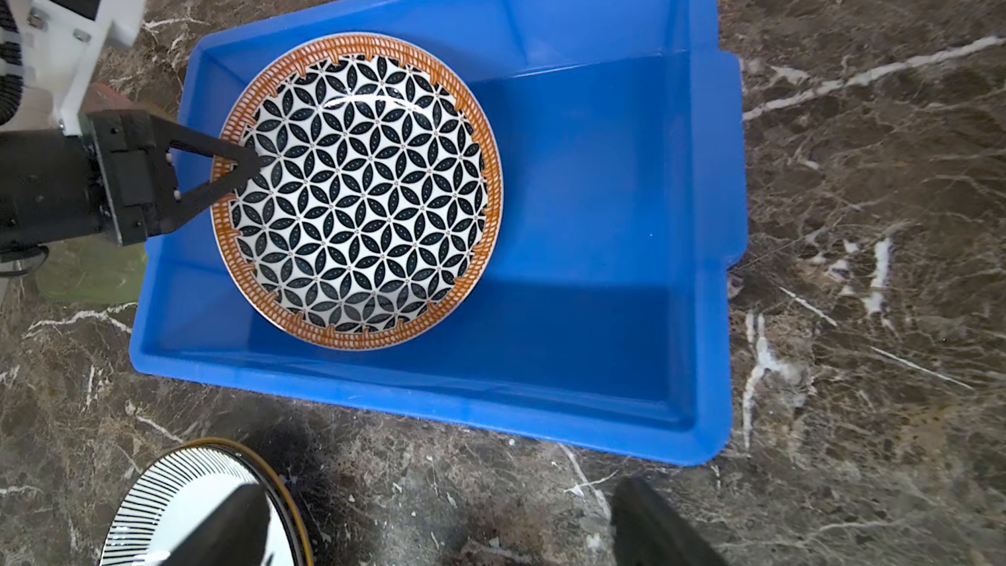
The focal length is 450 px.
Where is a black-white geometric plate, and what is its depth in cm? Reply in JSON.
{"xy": [355, 236], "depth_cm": 32.6}
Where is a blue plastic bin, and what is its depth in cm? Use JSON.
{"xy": [580, 352], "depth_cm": 28.3}
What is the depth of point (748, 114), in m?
0.277
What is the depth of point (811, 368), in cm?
24.0
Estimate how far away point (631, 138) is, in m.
0.297
